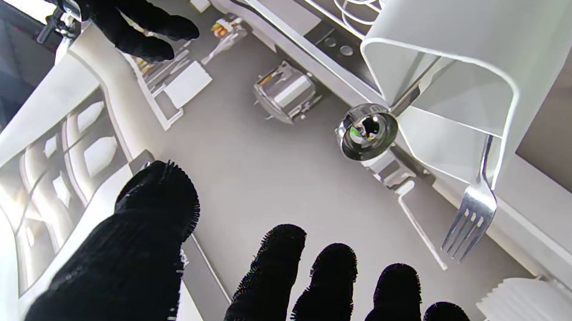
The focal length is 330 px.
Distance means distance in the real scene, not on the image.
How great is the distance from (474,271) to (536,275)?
6.4 cm

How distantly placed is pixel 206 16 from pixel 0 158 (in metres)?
0.74

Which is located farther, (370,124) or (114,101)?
(114,101)

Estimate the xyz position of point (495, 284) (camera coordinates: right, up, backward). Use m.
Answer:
(0.247, -0.146, -0.370)

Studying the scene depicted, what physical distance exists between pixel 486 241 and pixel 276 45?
52.4cm

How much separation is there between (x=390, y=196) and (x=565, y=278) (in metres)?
0.21

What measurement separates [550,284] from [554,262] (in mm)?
26

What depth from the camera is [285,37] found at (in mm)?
696

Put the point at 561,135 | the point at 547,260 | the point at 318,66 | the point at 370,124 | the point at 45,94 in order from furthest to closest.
the point at 45,94
the point at 318,66
the point at 547,260
the point at 561,135
the point at 370,124

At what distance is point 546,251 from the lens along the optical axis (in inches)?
14.43

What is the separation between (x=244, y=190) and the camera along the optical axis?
0.56 m

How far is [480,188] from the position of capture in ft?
0.68

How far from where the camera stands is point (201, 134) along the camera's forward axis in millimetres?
651

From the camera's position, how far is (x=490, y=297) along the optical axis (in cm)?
36.3

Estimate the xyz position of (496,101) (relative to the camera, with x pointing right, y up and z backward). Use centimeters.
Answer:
(9.9, 2.7, -15.3)

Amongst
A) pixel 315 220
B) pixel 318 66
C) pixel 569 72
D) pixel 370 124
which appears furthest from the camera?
pixel 318 66

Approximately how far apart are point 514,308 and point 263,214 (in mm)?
350

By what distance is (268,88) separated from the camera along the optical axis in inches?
25.23

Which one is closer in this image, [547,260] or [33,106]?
[547,260]

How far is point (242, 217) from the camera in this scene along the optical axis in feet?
1.75

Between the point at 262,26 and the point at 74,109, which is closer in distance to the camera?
the point at 262,26

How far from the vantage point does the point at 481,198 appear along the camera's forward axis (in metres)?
0.20

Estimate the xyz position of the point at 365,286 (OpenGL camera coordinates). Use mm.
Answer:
(106, -168, -425)
